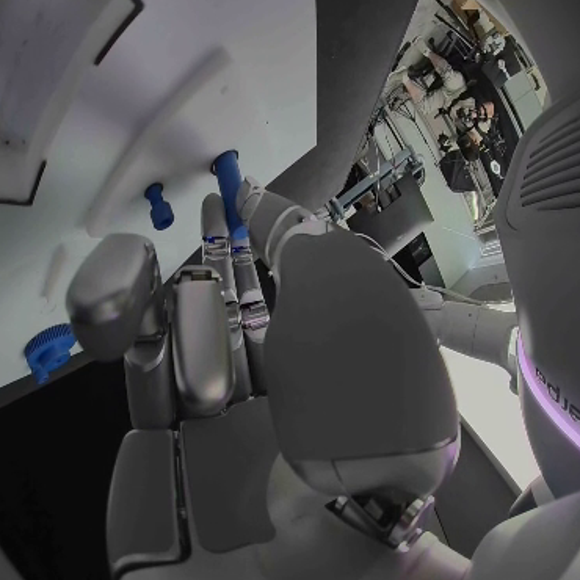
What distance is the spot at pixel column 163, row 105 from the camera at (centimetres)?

Roughly 7.0 cm from the viewpoint.

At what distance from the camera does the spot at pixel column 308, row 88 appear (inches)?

Estimated at 5.0 in.

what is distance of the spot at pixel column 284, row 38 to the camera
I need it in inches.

The depth is 3.1 in.

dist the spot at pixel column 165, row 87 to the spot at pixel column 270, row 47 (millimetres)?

About 56 mm apart.

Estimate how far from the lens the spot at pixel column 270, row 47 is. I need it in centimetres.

It's roughly 8.0 cm from the lens.

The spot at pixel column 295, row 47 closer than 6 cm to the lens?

Nope

